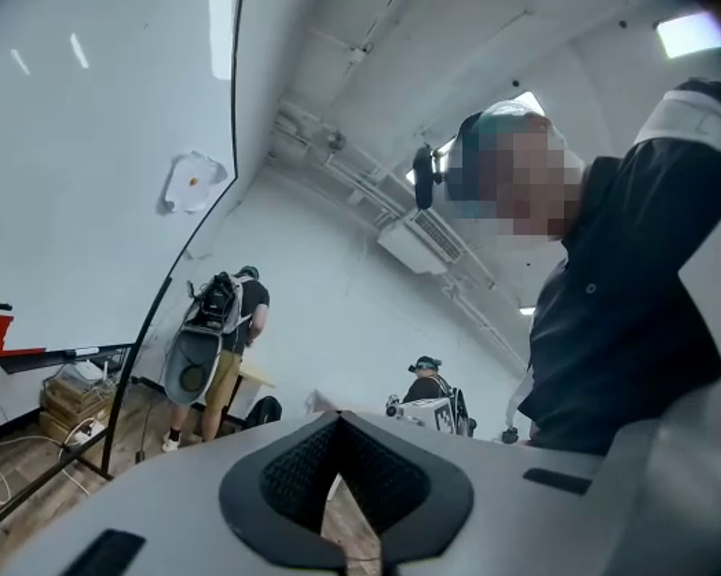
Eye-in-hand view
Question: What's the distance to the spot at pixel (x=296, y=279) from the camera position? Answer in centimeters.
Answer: The depth of the spot at pixel (x=296, y=279) is 239.6 cm.

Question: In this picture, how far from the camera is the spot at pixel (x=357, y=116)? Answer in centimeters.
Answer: The spot at pixel (x=357, y=116) has a depth from the camera of 168.6 cm.

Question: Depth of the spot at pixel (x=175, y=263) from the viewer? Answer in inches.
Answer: In this image, the depth of the spot at pixel (x=175, y=263) is roughly 27.8 in.

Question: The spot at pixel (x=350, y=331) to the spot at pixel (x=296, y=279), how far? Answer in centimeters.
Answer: The spot at pixel (x=350, y=331) and the spot at pixel (x=296, y=279) sit about 94.7 cm from each other.

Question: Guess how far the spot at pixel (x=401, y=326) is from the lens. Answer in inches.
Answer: The camera is separated from the spot at pixel (x=401, y=326) by 117.6 in.

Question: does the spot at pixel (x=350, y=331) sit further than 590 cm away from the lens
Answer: No.

